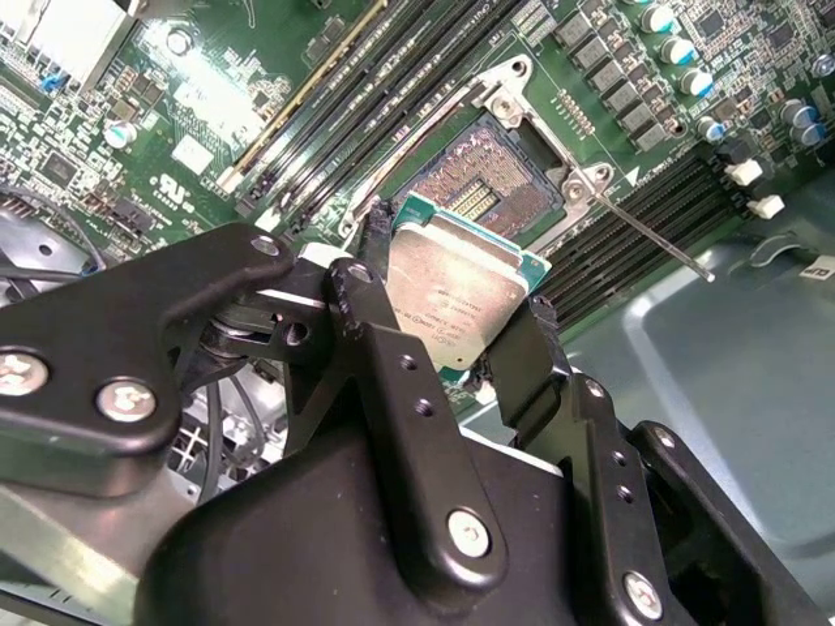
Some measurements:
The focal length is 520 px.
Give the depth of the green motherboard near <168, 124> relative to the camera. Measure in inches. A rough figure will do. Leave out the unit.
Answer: 8
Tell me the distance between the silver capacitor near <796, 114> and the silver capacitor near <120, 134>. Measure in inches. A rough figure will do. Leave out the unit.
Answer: 10
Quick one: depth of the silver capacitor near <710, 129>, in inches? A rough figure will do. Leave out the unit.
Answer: 8
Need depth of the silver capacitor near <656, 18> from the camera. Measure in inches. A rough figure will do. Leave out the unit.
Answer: 7
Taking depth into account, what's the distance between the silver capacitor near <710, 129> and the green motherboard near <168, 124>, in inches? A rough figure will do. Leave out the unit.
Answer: 8
